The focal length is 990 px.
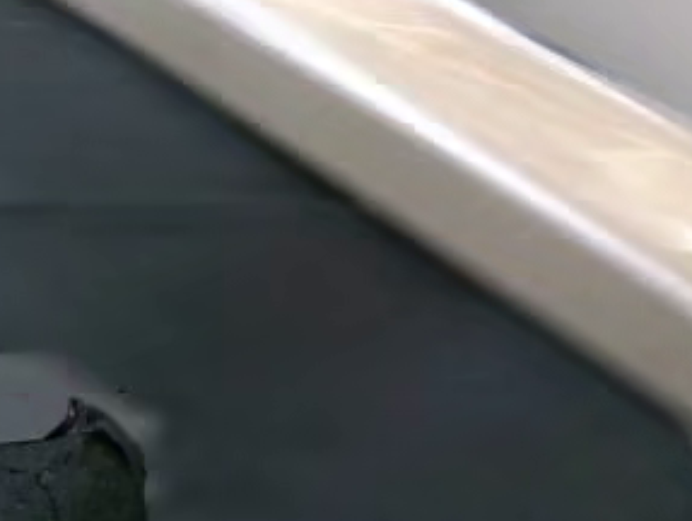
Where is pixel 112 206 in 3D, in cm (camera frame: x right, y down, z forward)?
(-6.1, -1.4, 26.2)

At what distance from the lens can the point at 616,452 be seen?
23.4cm

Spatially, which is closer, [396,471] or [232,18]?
[396,471]

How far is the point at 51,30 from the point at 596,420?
245 mm

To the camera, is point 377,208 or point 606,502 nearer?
point 606,502

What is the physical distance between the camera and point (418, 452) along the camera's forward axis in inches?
8.23

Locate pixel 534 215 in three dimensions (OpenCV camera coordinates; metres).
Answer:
(0.057, -0.013, 0.296)

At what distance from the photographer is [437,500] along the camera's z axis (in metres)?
0.20

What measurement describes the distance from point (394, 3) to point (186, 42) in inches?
8.99

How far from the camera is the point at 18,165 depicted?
26.5 cm

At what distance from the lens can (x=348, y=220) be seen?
0.31 metres

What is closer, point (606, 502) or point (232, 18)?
point (606, 502)

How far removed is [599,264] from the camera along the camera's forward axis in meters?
0.28

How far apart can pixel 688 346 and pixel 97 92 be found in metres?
0.20

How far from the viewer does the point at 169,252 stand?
0.826 feet

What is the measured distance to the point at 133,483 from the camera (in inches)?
3.80

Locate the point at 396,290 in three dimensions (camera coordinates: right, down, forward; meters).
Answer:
(0.015, 0.009, 0.277)

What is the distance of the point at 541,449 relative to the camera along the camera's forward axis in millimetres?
225

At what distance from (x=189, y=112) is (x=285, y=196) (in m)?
0.06

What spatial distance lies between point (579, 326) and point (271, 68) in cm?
14.3

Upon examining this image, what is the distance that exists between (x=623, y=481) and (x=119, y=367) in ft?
0.38
